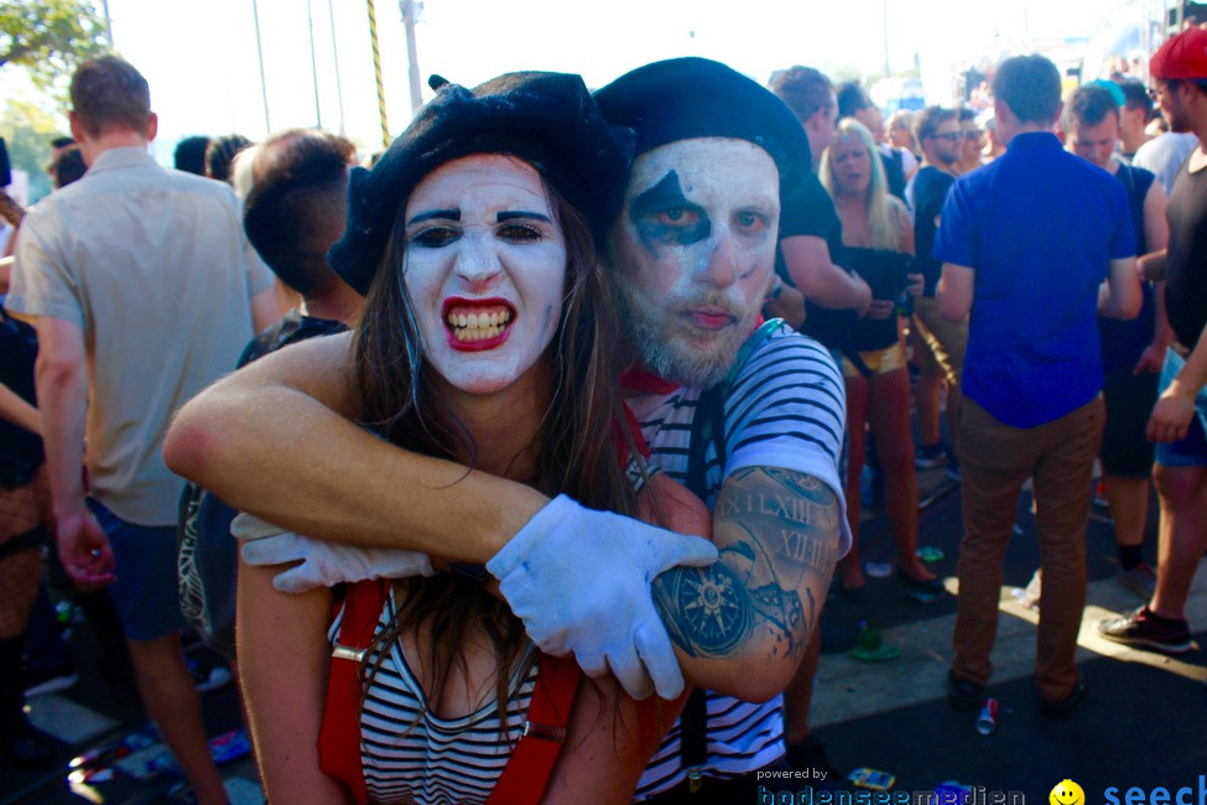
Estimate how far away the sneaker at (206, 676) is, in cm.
397.5
